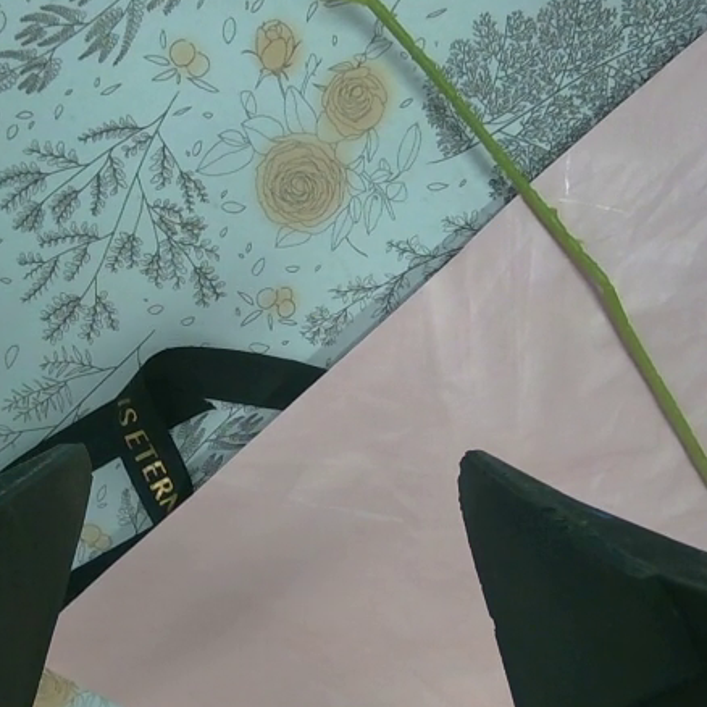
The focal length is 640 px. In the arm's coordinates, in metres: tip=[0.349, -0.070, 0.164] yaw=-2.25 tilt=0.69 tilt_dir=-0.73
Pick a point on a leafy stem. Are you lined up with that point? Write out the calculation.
Leafy stem: pixel (546, 213)
Going straight down, the gripper lands at: (262, 367)
Error right in the image ≈ 0.121 m
Error up in the image ≈ 0.068 m
Image right, in the arm's axes = (cos(yaw), sin(yaw)) = (cos(-2.25), sin(-2.25)) = (-0.628, -0.778)
Image up, in the arm's axes = (-sin(yaw), cos(yaw)) = (0.778, -0.628)
Move = error right · image right + error up · image up = 0.121 · (-0.628, -0.778) + 0.068 · (0.778, -0.628) = (-0.023, -0.137) m
Goal = tip + move = (0.349, -0.070) + (-0.023, -0.137) = (0.326, -0.207) m
Distance to move = √((-0.023)² + (-0.137)²) = 0.139 m
Lined up (within 0.02 m)? 0.139 ≥ 0.02, so no
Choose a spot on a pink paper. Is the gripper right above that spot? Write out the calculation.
Pink paper: pixel (299, 620)
Going straight down, the gripper lands at: (262, 367)
Error right in the image ≈ 0.018 m
Error up in the image ≈ -0.128 m
Image right, in the arm's axes = (cos(yaw), sin(yaw)) = (cos(-2.25), sin(-2.25)) = (-0.628, -0.778)
Image up, in the arm's axes = (-sin(yaw), cos(yaw)) = (0.778, -0.628)
Move = error right · image right + error up · image up = 0.018 · (-0.628, -0.778) + (-0.128) · (0.778, -0.628) = (-0.111, 0.066) m
Goal = tip + move = (0.349, -0.070) + (-0.111, 0.066) = (0.238, -0.004) m
Distance to move = √((-0.111)² + 0.066²) = 0.129 m
Lined up (within 0.02 m)? 0.129 ≥ 0.02, so no
